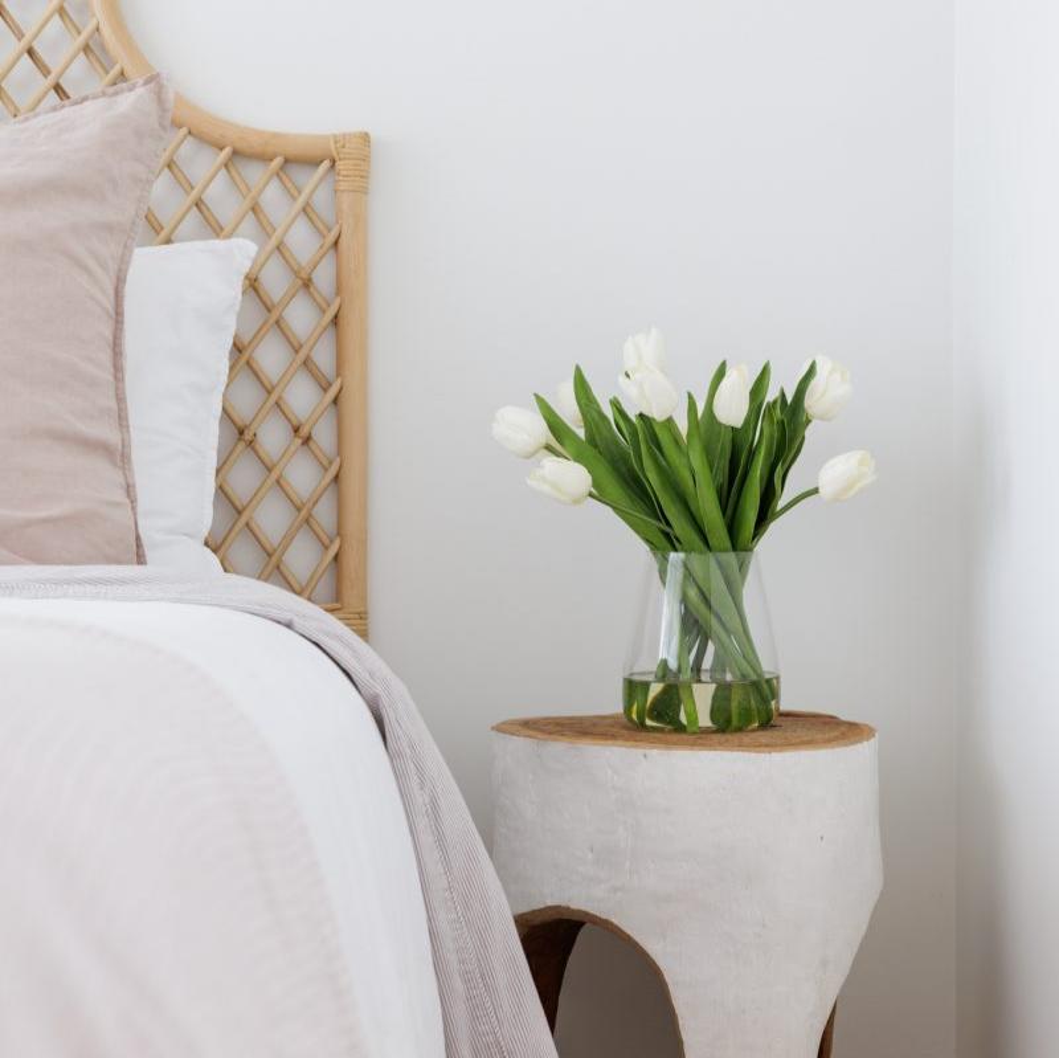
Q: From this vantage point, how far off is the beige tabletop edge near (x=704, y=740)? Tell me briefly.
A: Measured from the camera, the beige tabletop edge near (x=704, y=740) is 1976mm away.
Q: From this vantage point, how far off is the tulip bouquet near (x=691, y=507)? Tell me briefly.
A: Measured from the camera, the tulip bouquet near (x=691, y=507) is 2099mm away.
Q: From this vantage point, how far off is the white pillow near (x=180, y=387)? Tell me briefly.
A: Measured from the camera, the white pillow near (x=180, y=387) is 2205mm away.
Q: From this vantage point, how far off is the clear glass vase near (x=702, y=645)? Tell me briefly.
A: Measured from the camera, the clear glass vase near (x=702, y=645) is 2072mm away.
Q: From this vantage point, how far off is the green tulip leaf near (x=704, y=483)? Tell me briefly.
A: Measured from the camera, the green tulip leaf near (x=704, y=483) is 2077mm away.
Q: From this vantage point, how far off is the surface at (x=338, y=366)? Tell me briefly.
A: Measured from the camera, the surface at (x=338, y=366) is 2428mm away.
